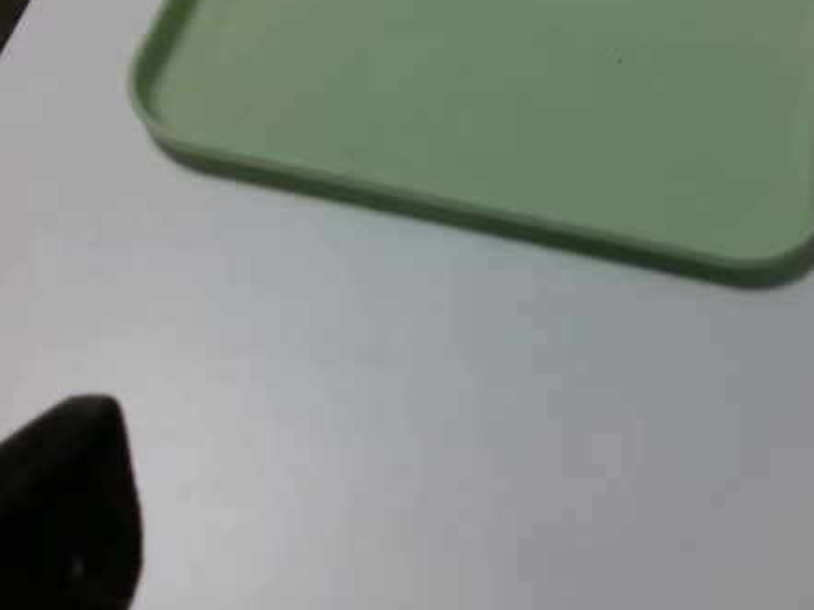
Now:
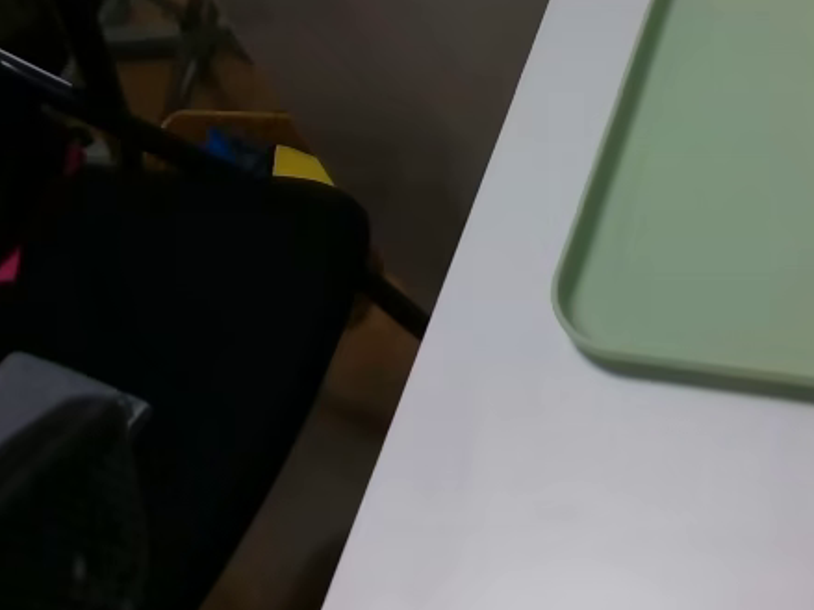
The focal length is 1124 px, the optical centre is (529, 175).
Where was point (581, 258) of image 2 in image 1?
[170, 44]
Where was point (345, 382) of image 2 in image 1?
out of view
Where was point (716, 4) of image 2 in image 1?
out of view
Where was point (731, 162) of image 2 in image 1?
out of view
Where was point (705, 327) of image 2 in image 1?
[298, 129]
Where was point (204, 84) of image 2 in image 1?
out of view
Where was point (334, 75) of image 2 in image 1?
out of view
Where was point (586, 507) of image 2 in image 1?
[143, 305]
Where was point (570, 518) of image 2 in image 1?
[123, 316]
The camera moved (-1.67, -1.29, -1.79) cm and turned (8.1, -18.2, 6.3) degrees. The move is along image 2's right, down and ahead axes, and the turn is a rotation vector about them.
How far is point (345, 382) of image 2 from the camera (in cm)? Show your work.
Match in image 1: out of view, so can't triangulate
Depth by eye ≈ 136.1 cm
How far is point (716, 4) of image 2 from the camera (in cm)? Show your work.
Match in image 1: out of view, so can't triangulate
Depth by eye ≈ 50.6 cm
